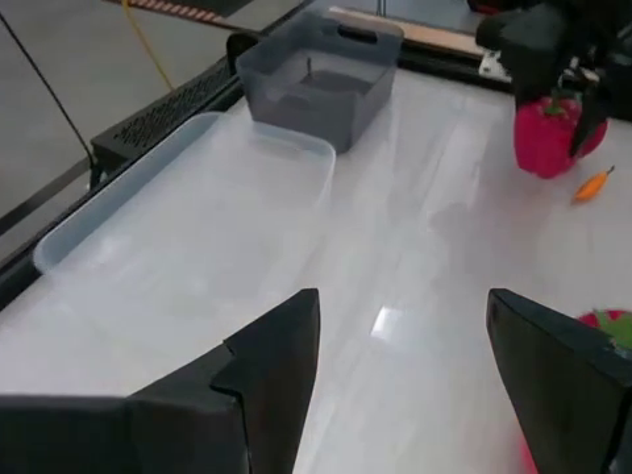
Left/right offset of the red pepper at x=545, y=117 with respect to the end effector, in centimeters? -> In the left-right direction, the red pepper at x=545, y=117 is displaced from the claw by 16.4 cm right.
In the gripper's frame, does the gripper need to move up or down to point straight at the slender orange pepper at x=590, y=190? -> To aim directly at the slender orange pepper at x=590, y=190, the end effector must shift, in its own frame, down.
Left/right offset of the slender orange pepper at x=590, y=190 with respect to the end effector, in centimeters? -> In the left-right direction, the slender orange pepper at x=590, y=190 is displaced from the claw by 22.5 cm right.
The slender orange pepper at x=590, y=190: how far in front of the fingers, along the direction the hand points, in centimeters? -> Measured along the approach axis, the fingertips are short of the slender orange pepper at x=590, y=190 by 34.5 cm.
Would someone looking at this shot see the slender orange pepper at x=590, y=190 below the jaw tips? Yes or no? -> No.
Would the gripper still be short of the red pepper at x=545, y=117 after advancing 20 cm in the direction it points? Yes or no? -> Yes
